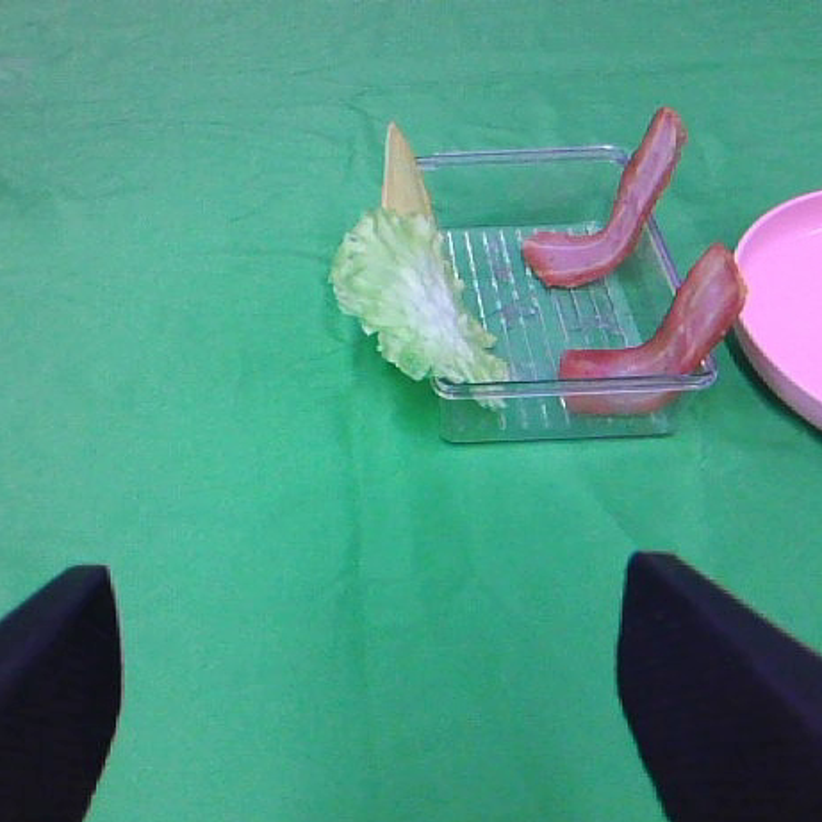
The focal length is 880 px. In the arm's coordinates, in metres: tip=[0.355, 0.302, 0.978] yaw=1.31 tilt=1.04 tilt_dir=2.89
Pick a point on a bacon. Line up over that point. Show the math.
Bacon: pixel (564, 259)
Where the gripper would land: below the image
Offset right in the image ≈ 0.123 m
Offset up in the image ≈ 0.343 m
Image right, in the arm's axes = (cos(yaw), sin(yaw)) = (cos(1.31), sin(1.31)) = (0.258, 0.966)
Image up, in the arm's axes = (-sin(yaw), cos(yaw)) = (-0.966, 0.258)
Move = offset right * image right + offset up * image up = 0.123 * (0.258, 0.966) + 0.343 * (-0.966, 0.258) = (-0.300, 0.207) m
New position = tip + move = (0.355, 0.302) + (-0.300, 0.207) = (0.055, 0.509) m
Distance to move = sqrt((-0.300)^2 + 0.207^2) = 0.364 m
Lined up before the move (within 0.02 m)? 0.364 >= 0.02, so no
